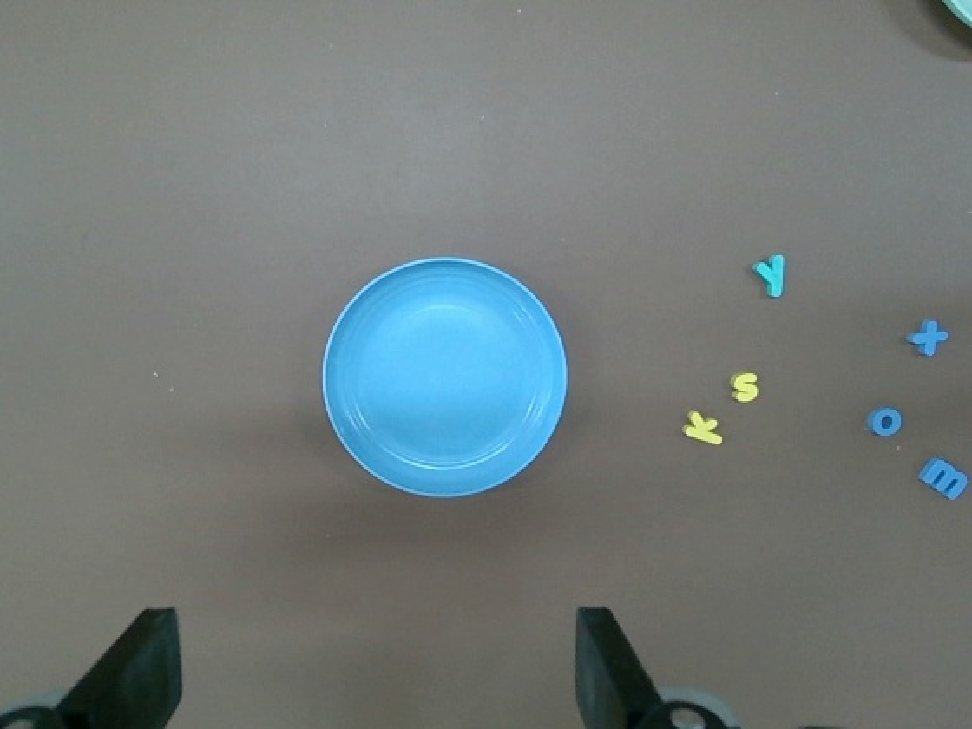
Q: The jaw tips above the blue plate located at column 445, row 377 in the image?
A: No.
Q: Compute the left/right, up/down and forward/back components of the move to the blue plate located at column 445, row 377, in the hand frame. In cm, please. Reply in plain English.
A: I can touch the blue plate with my fingertips by moving 2.9 cm right, 2.0 cm up and 40.2 cm forward.
